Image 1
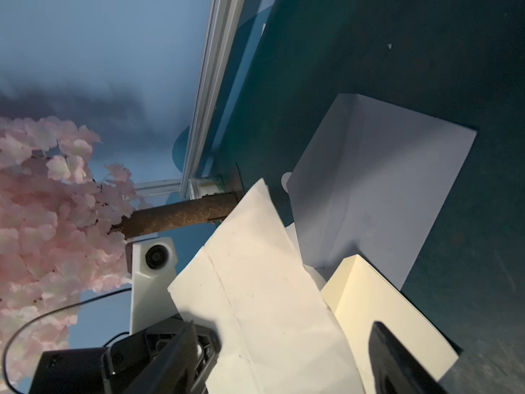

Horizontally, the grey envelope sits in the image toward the right.
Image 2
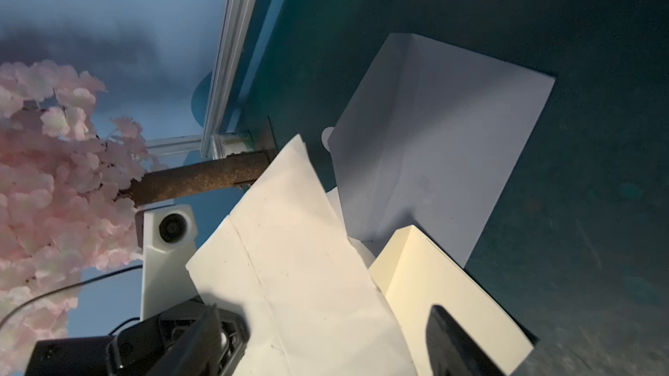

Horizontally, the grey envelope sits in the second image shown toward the right.
